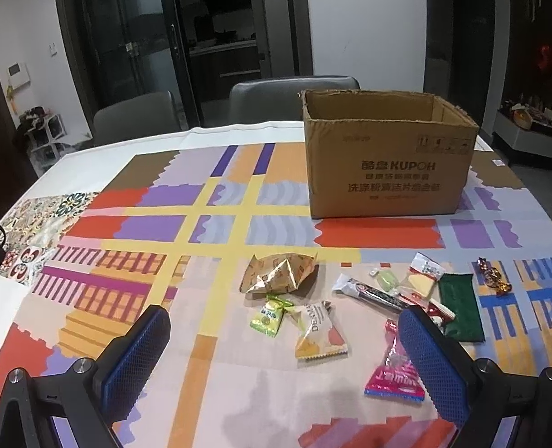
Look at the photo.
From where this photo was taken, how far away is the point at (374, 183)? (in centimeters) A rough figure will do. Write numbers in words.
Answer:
Thirty-five centimetres
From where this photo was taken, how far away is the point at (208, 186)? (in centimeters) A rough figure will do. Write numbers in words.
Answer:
Fifty-one centimetres
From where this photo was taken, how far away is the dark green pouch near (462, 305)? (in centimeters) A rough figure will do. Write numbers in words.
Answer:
Twenty-six centimetres
